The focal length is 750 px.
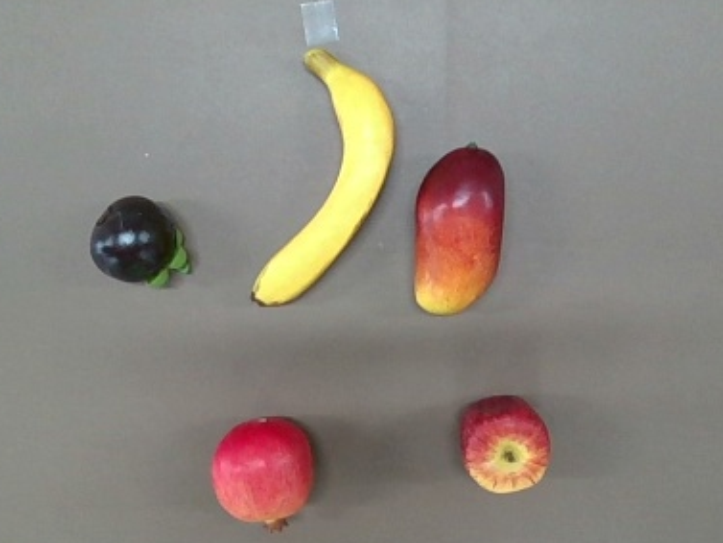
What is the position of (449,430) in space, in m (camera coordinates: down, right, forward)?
(0.127, 0.071, 0.589)

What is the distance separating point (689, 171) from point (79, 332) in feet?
1.593

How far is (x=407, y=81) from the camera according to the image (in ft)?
1.811

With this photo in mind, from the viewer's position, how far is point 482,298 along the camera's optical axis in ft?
1.877

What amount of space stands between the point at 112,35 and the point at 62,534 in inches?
15.92

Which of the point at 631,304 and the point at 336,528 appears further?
the point at 336,528

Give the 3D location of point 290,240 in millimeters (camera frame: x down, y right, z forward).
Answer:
(-23, -54, 573)

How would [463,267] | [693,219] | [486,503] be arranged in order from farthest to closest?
[486,503]
[693,219]
[463,267]

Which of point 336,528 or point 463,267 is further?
point 336,528

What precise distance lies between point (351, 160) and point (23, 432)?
0.349m

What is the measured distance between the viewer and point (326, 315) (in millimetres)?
580

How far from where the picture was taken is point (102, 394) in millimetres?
597

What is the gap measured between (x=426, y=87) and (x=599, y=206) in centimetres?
15.7

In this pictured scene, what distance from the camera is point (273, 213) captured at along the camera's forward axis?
57.1 centimetres

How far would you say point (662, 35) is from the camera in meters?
0.538

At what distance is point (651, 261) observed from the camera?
0.562m

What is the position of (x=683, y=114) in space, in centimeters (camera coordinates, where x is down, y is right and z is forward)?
(-11.6, 23.8, 54.5)

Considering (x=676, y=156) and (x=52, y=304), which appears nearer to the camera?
(x=676, y=156)

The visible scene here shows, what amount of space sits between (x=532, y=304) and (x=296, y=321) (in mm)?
183

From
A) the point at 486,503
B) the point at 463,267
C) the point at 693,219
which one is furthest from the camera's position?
the point at 486,503

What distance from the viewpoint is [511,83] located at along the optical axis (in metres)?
0.549

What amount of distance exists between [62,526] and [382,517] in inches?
10.56

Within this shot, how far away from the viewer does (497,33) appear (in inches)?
21.42
